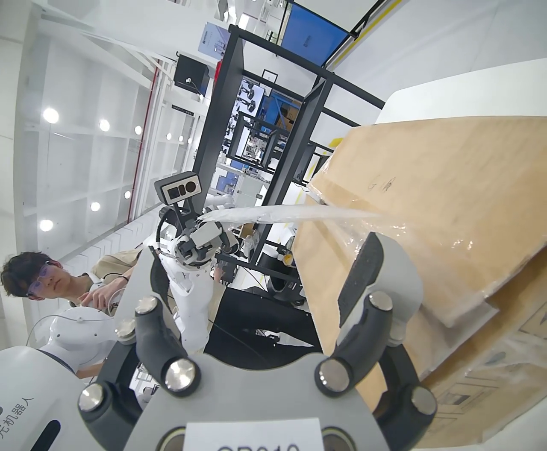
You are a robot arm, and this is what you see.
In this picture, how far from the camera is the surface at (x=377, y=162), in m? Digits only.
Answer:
0.224
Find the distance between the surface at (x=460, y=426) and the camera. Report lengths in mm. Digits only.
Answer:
129
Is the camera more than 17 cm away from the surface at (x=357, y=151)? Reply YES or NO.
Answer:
YES.
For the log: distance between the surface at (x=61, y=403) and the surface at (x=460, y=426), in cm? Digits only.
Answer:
51.3
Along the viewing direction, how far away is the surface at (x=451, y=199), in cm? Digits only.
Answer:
12.9
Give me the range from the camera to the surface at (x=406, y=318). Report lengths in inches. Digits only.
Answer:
3.0
